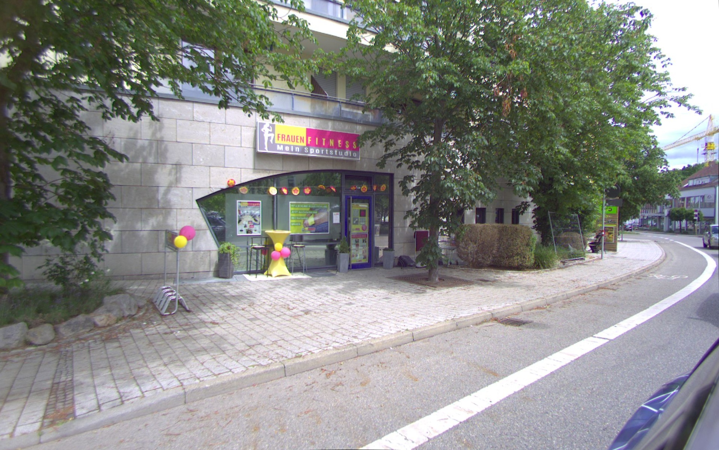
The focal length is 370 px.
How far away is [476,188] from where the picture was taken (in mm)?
8313

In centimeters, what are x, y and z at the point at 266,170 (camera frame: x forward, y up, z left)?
(981, 127, 234)

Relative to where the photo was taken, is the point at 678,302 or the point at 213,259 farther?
the point at 213,259

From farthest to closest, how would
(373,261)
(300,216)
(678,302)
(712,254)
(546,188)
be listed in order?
(712,254) > (546,188) > (373,261) > (300,216) > (678,302)

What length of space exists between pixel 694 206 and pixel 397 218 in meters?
68.2

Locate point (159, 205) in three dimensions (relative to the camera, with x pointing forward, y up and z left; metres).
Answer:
(8.79, 0.34, 4.61)

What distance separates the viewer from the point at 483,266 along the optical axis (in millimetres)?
12000

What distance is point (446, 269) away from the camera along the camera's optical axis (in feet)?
37.6

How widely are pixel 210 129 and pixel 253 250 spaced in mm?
3097

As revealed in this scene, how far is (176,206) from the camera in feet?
29.4

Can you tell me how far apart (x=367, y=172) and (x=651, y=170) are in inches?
1251

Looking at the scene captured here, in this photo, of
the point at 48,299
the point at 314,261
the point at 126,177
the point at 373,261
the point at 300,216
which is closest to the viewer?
the point at 48,299

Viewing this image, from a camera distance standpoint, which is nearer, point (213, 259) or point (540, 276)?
point (213, 259)

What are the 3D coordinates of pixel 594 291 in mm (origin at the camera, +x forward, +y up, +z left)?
(8783, -1601, -5655)

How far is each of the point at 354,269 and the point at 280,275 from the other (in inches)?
96.2

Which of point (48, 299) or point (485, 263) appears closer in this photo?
point (48, 299)

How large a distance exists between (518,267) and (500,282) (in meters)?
3.06

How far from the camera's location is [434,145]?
7.92 m

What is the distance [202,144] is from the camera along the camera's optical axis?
29.9 feet

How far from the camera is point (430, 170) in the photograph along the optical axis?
870 centimetres

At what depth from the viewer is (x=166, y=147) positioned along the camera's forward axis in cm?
882

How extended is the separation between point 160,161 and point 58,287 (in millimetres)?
3533

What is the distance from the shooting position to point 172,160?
8855 millimetres
